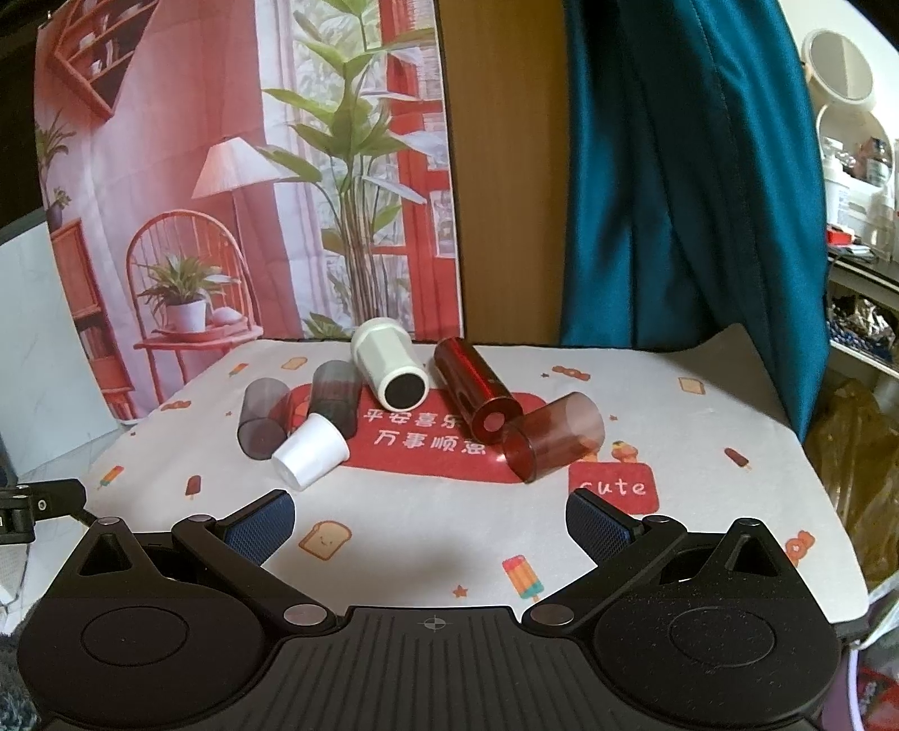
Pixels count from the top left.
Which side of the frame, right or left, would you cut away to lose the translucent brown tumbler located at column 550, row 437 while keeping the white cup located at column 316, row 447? right
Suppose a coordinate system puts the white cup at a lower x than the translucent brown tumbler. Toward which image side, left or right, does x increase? right
